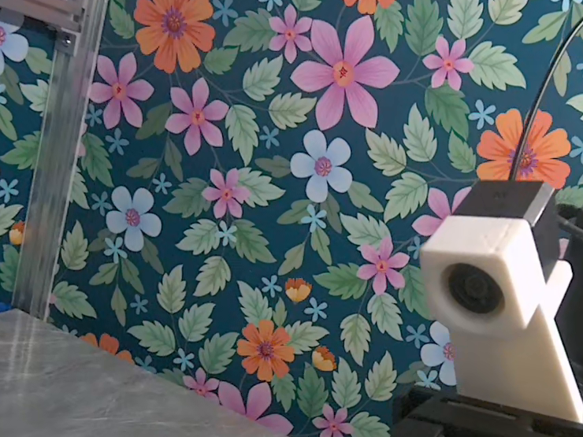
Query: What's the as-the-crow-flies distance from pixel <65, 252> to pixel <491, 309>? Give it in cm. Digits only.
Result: 86.1
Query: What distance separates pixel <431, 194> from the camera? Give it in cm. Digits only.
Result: 69.2
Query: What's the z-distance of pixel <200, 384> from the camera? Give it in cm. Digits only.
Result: 85.4
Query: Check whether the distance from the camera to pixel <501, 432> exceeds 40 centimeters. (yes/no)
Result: no
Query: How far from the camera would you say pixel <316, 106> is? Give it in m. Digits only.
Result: 0.748
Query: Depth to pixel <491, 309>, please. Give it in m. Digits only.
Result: 0.161
